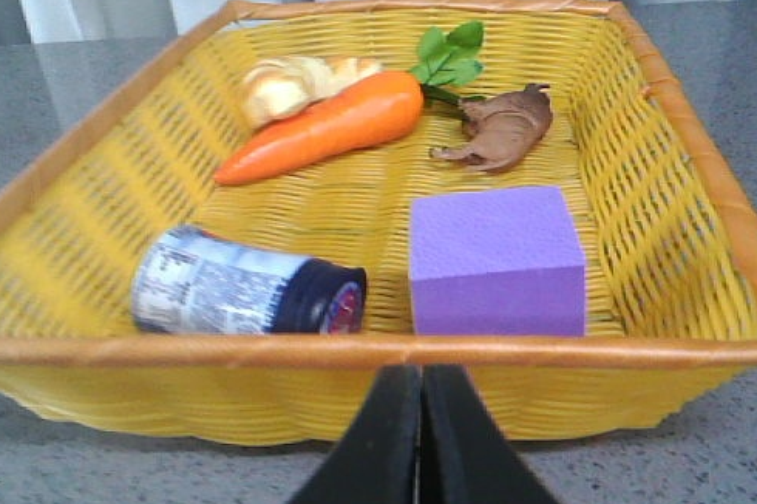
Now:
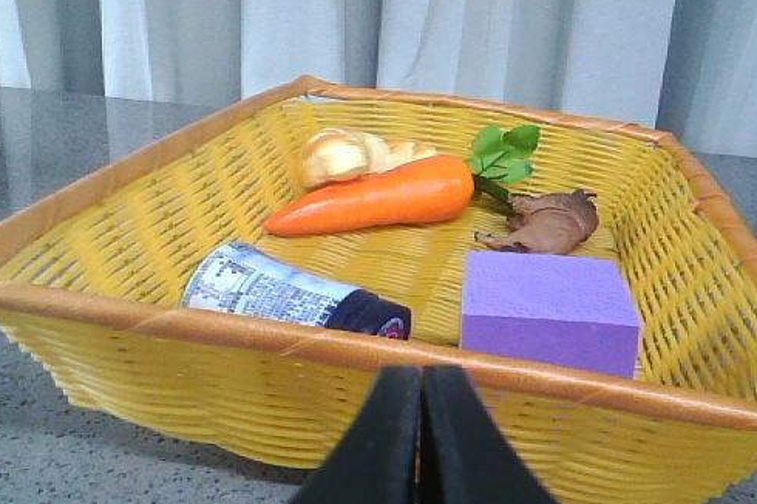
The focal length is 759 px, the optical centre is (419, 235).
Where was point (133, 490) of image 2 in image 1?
[120, 489]
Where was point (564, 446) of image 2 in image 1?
[522, 397]
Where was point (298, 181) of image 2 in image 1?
[243, 121]
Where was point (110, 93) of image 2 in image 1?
[37, 39]
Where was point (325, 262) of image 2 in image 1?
[281, 207]
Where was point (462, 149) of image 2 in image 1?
[408, 53]
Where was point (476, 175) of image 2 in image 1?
[424, 84]
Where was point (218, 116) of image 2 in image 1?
[141, 74]
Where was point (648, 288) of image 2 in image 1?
[605, 185]
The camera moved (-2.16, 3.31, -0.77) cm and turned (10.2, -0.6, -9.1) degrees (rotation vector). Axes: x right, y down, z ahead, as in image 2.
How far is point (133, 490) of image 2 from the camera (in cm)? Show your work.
Same point in image 1: (120, 489)
Lens distortion: small
Corrected for the turn = (120, 489) rotated by (-10.2, 0.6, 9.1) degrees = (57, 593)
Shift in y = 593 - 490 = 103 px
Pixels from centre = 593 - 235 = 358 px
Depth = (focal length * move down - pixels from centre * move ahead) / shift = (759 * 3.31 - 358 * (-0.77)) / 103 = (2512.29 - (-275.66)) / 103 = 2787.95 / 103 = 27.1 cm
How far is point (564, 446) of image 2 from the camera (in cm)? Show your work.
Same point in image 1: (522, 397)
Lens distortion: small
Corrected for the turn = (522, 397) rotated by (-10.2, 0.6, 9.1) degrees = (497, 561)
Shift in y = 561 - 446 = 115 px
Pixels from centre = 561 - 235 = 326 px
Depth = (focal length * move down - pixels from centre * move ahead) / shift = (759 * 3.31 - 326 * (-0.77)) / 115 = (2512.29 - (-251.02)) / 115 = 2763.31 / 115 = 24.0 cm
